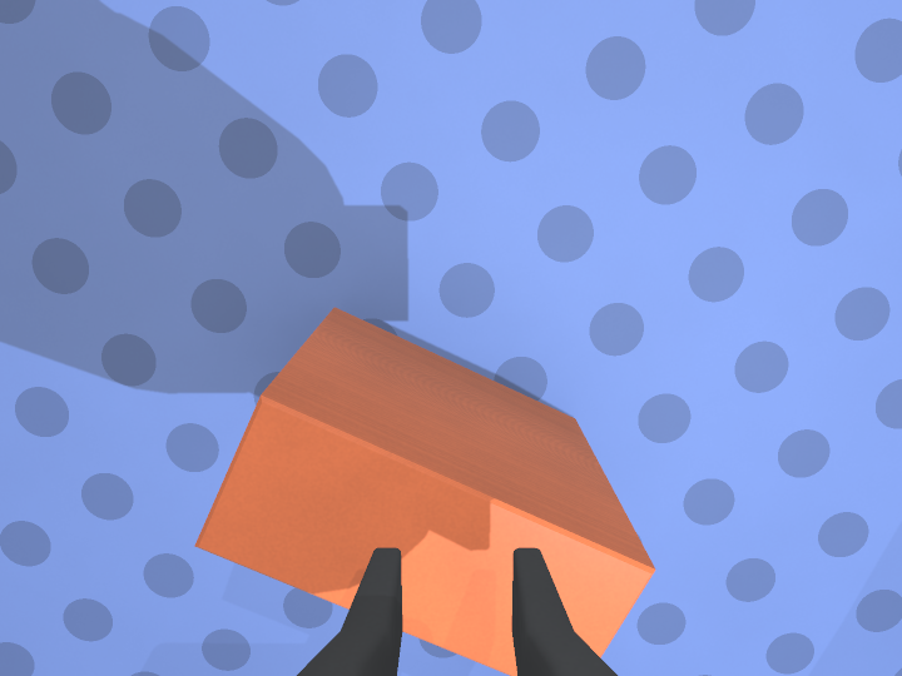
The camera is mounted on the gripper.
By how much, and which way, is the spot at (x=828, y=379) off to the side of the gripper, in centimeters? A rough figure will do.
11 to the right

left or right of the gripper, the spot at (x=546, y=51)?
right

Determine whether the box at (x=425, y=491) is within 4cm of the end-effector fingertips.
yep

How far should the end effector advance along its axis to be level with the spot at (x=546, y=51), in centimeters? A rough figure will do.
10

